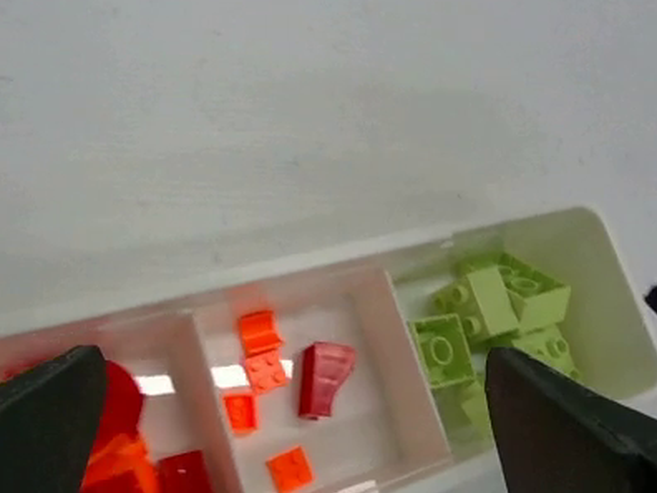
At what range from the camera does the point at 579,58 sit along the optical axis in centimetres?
44.9

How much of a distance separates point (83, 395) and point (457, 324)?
0.202 m

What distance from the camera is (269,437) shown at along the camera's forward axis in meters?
0.272

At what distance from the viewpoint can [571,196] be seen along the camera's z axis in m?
0.399

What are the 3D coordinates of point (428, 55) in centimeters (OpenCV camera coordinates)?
(6.0, -11.3, 39.4)

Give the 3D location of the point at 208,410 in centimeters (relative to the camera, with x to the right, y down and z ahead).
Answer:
(-4.7, 6.4, 24.8)

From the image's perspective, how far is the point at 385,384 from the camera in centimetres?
29.4

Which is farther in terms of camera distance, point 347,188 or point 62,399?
point 347,188

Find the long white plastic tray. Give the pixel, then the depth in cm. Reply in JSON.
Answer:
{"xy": [574, 239], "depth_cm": 32.5}

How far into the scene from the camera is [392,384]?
0.951 ft

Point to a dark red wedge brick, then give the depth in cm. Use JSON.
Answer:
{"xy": [326, 377], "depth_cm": 27.4}

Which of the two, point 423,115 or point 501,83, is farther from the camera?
point 501,83

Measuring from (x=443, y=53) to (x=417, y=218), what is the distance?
11.5 centimetres

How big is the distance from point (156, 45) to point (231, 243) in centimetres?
10.7

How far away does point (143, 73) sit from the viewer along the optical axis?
0.317 metres

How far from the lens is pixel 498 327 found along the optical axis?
0.301 m

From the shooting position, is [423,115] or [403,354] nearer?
[403,354]

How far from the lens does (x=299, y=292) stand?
10.65 inches

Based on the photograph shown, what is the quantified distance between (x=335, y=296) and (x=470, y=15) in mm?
226
